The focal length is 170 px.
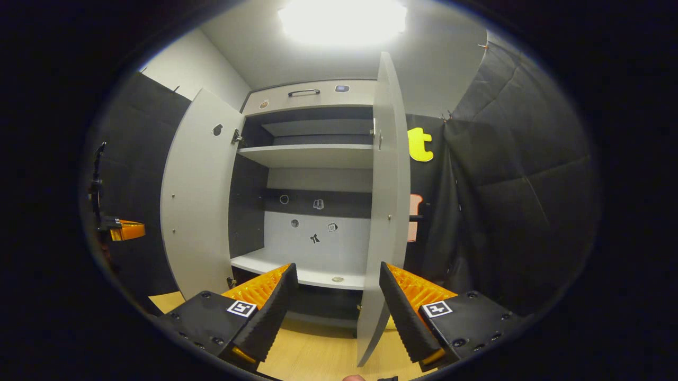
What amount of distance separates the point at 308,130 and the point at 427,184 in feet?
0.87

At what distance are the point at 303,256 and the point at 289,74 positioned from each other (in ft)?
1.70

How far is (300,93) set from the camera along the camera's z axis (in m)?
0.15

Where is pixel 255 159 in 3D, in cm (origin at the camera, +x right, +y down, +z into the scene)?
(-10.6, -5.1, 19.1)

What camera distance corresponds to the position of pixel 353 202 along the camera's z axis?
0.759 feet

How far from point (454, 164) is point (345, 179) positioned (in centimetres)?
24.1

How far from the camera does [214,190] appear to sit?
0.13 meters

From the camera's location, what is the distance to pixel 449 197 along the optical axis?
29.8 cm

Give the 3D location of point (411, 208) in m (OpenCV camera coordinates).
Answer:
(0.149, 0.033, 0.330)

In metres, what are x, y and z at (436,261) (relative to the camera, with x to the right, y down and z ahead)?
(0.207, 0.163, 0.295)

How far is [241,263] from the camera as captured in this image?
150mm

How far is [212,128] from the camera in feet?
0.37

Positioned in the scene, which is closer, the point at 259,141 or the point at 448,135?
the point at 259,141

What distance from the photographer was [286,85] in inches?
6.26

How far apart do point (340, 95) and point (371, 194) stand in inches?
5.81

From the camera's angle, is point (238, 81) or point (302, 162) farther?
point (238, 81)

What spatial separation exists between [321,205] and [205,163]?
0.16m

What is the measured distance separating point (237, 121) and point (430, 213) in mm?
377

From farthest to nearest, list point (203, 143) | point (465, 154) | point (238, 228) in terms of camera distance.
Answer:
point (465, 154) > point (238, 228) > point (203, 143)

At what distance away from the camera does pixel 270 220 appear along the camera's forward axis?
0.791 feet

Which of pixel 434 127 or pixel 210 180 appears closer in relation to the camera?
pixel 210 180

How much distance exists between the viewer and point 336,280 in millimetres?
157

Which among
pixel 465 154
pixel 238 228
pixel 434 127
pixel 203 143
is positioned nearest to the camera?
pixel 203 143
